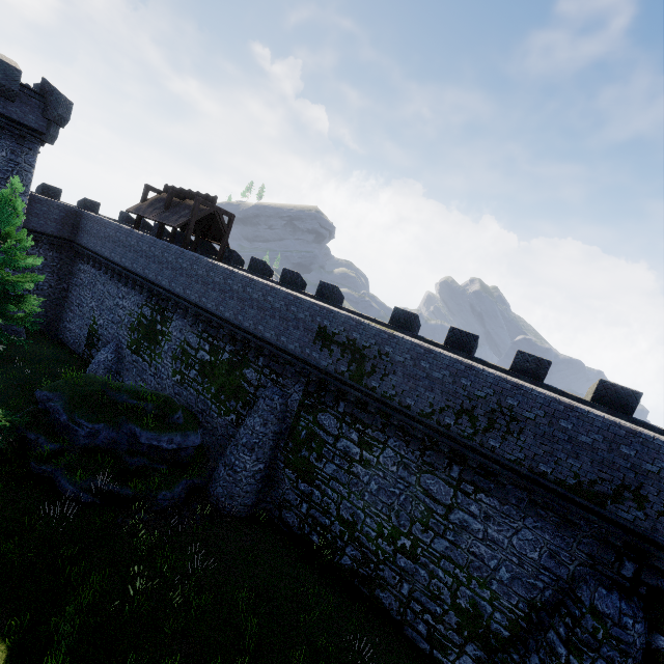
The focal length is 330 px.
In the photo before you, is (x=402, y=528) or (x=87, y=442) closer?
(x=402, y=528)

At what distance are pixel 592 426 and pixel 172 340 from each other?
20.5 metres

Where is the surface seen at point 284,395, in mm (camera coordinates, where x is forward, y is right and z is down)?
(15781, -2244, 3033)

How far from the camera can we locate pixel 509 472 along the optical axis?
421 inches

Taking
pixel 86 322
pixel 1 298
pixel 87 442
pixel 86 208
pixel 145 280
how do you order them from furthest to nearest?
pixel 86 208 → pixel 86 322 → pixel 145 280 → pixel 1 298 → pixel 87 442

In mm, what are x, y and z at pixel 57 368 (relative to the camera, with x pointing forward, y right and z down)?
(22062, -18236, 2448)

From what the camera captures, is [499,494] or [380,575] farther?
[380,575]

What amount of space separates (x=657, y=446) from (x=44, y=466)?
68.7 ft

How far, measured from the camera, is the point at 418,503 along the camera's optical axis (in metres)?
12.4

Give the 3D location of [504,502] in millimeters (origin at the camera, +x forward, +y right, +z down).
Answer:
(11039, 5744, 5675)

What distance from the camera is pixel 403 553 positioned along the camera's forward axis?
12609mm

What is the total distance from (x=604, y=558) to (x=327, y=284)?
15.8 meters

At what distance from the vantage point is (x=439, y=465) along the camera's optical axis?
12.1 metres

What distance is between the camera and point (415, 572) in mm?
12336

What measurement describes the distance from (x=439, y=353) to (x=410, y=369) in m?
1.23

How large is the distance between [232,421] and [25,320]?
12.6 metres

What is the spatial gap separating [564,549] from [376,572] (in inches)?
266

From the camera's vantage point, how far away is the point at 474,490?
1151 cm

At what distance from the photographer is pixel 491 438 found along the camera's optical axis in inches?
429

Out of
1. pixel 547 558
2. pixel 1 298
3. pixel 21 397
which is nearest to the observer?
pixel 547 558

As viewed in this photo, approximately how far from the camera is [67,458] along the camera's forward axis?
43.8ft

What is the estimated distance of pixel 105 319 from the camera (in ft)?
80.3

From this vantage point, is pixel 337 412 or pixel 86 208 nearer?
pixel 337 412
